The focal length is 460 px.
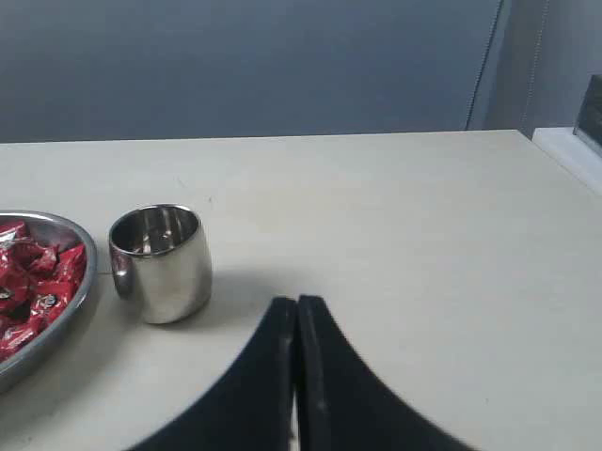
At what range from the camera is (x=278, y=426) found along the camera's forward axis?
0.06 m

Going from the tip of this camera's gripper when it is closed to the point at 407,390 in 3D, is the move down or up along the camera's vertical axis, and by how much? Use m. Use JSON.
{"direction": "down", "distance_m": 0.093}

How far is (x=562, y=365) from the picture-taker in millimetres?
331

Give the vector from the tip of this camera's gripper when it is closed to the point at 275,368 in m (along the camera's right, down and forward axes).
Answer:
(-0.004, -0.003, -0.038)

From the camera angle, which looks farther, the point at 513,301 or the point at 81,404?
the point at 513,301

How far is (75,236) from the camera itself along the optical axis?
16.23 inches

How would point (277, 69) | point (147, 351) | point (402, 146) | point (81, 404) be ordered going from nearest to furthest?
1. point (81, 404)
2. point (147, 351)
3. point (402, 146)
4. point (277, 69)

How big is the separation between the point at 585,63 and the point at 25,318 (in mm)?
810

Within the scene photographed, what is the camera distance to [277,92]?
89.8cm

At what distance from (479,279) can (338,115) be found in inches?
23.00

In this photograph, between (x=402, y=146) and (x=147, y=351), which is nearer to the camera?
(x=147, y=351)

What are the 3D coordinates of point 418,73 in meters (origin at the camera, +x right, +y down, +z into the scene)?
(0.228, -0.254, 0.898)

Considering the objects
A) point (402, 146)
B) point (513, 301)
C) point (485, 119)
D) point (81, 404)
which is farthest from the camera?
point (485, 119)

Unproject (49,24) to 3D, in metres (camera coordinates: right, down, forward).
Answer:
(-0.433, -0.313, 0.809)

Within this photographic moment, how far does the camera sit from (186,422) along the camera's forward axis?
0.07 m

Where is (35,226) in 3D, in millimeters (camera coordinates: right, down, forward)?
(-246, 20, 436)

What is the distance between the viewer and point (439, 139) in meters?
0.66

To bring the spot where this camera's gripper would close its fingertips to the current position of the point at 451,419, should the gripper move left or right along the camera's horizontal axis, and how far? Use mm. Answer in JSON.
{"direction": "right", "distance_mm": 97}

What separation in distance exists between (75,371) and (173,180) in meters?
0.28

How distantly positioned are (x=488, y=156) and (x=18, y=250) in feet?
1.77

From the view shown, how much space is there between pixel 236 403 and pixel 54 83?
3.093ft

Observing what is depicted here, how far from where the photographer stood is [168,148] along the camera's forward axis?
642 mm

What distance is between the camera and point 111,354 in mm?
344

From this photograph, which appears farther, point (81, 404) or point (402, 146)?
point (402, 146)

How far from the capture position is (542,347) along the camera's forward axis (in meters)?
0.35

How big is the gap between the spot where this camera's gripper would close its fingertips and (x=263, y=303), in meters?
0.27

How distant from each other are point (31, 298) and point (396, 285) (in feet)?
0.97
